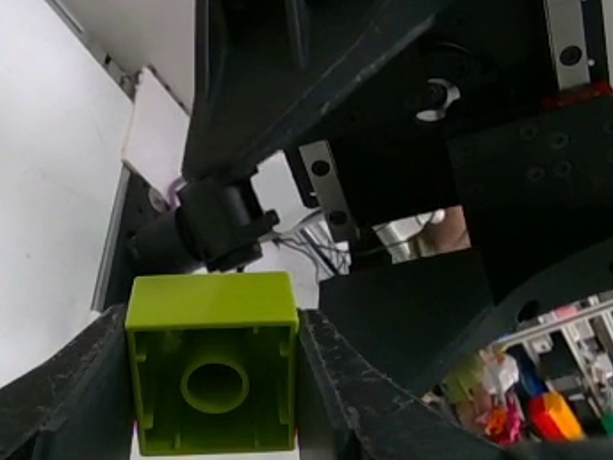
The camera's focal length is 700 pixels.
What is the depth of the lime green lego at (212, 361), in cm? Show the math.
Actual size: about 3.5 cm
Endpoints: (210, 276), (216, 452)
Size in the image = sqrt((216 - 210)^2 + (452 - 276)^2) = 176 px
Distance = focal length * actual size / size in the image = 700 * 3.5 / 176 = 13.9 cm
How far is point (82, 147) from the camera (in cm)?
67.7
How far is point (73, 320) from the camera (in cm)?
56.1
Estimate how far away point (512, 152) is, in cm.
21.1
